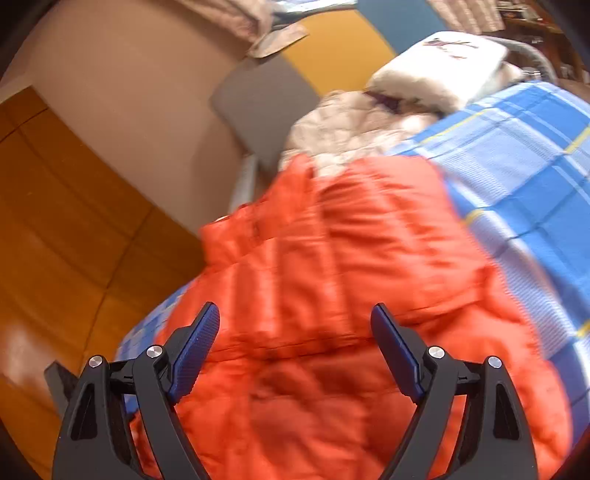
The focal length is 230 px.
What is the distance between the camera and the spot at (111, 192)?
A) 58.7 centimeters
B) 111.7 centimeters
B)
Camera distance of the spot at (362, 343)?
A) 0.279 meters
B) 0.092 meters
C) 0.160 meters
C)
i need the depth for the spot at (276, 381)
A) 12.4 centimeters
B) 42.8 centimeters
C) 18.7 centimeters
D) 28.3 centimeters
C)
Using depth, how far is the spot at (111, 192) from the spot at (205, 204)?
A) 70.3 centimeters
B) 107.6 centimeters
A)
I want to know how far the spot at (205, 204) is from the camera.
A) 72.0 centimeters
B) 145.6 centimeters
B)
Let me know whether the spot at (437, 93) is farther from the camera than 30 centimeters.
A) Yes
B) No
A)
